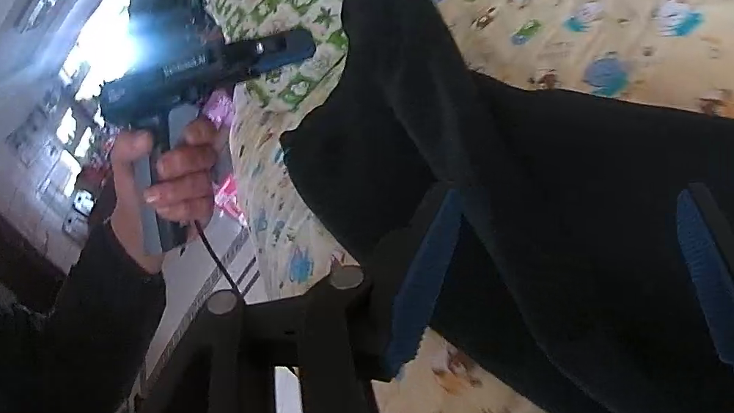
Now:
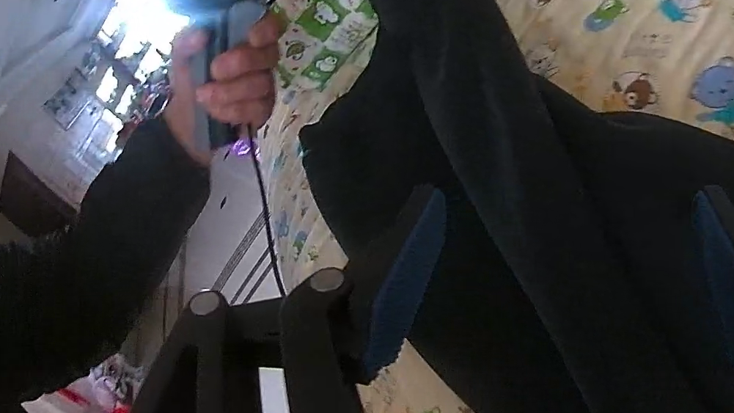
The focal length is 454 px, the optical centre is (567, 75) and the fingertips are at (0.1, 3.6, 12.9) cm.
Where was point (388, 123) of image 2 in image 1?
[356, 128]
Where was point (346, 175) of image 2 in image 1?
[320, 171]
